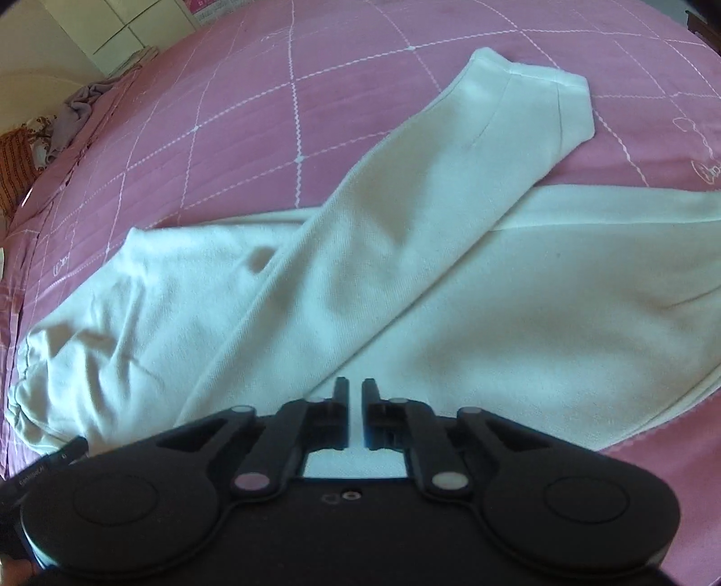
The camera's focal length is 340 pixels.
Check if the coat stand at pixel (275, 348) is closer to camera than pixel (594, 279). I can't spot any coat stand.
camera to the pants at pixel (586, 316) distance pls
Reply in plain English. Along the camera's viewing axis, the pants at pixel (586, 316) is 16.6 centimetres out.
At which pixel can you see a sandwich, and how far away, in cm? I can't see the sandwich here.
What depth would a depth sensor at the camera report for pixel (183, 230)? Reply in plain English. Along the camera's viewing axis, pixel (183, 230) is 28.5 centimetres out.
